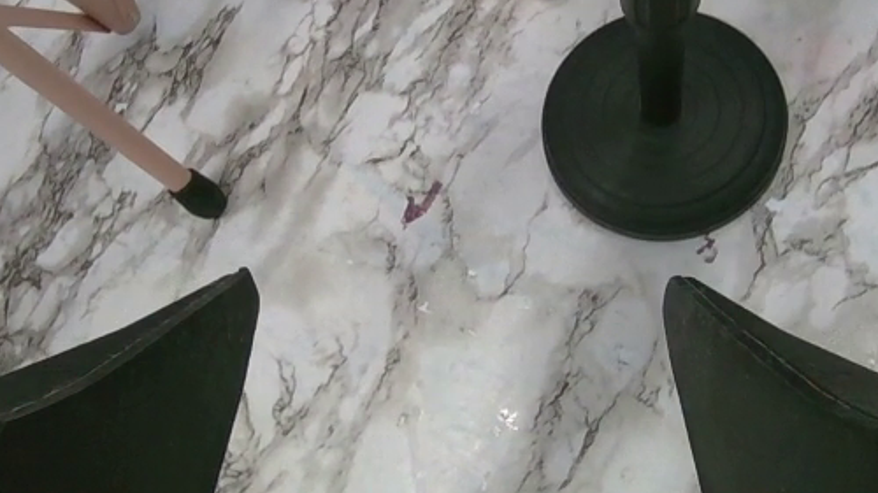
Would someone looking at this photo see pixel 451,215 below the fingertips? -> No.
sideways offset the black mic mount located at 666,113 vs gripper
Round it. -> It comes to 3 inches to the right.
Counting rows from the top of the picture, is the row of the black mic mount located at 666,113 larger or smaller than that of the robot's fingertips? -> The row number is smaller for the black mic mount located at 666,113.
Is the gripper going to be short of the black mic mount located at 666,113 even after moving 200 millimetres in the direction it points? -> No.
